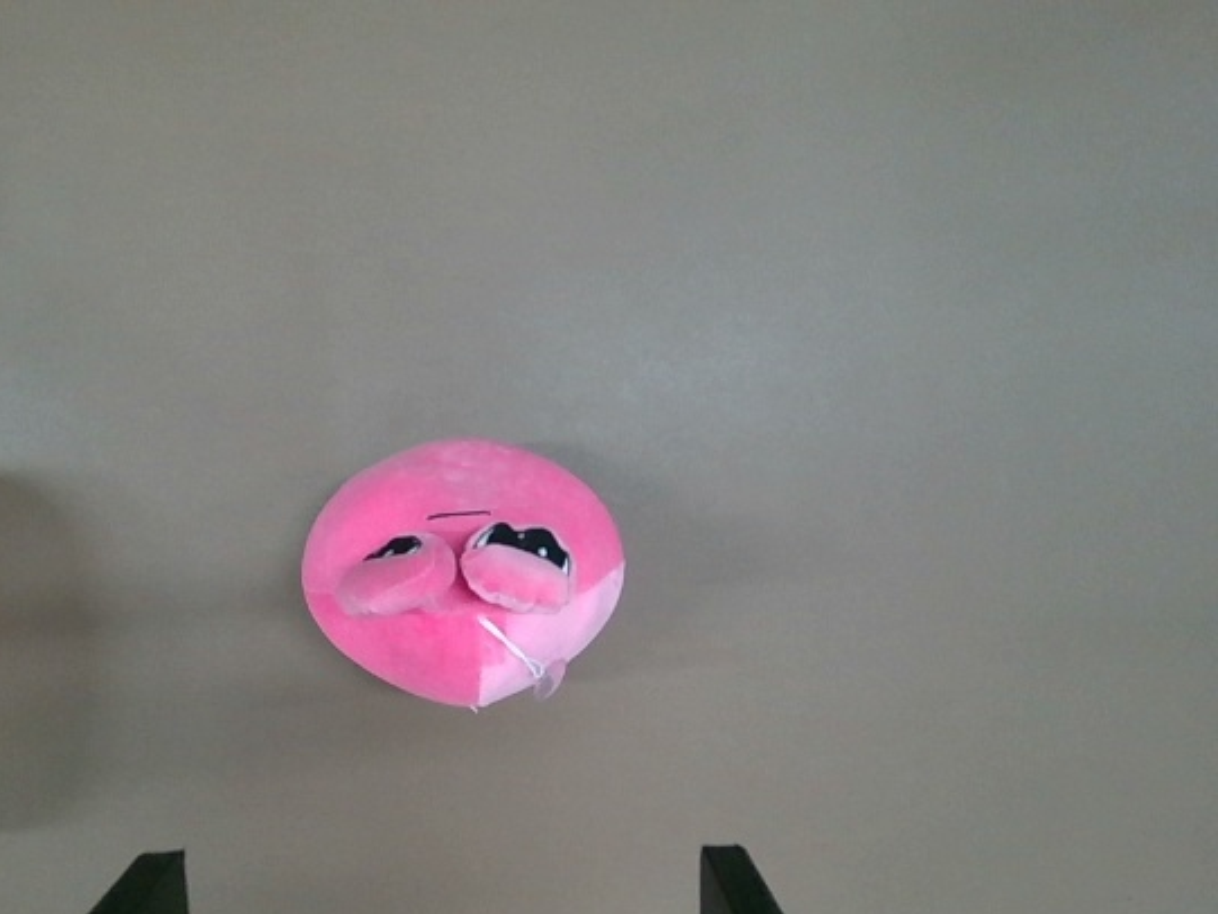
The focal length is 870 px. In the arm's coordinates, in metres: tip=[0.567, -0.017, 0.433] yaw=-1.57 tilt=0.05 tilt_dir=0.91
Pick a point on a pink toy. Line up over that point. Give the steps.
Pink toy: at (464, 561)
Going straight down, the gripper lands at: (500, 615)
Gap right in the picture ≈ -0.017 m
Gap up in the picture ≈ 0.029 m
Picture right, in the arm's axes = (cos(yaw), sin(yaw)) = (cos(-1.57), sin(-1.57)) = (0.001, -1.000)
Picture up, in the arm's axes = (-sin(yaw), cos(yaw)) = (1.000, 0.001)
Move = gap right × picture right + gap up × picture up = -0.017 × (0.001, -1.000) + 0.029 × (1.000, 0.001) = (0.029, 0.017) m
Target = tip + move = (0.567, -0.017) + (0.029, 0.017) = (0.596, 0.000) m
Distance to move = √(0.029² + 0.017²) = 0.034 m
Lined up before the move (within 0.02 m)? 0.034 ≥ 0.02, so no
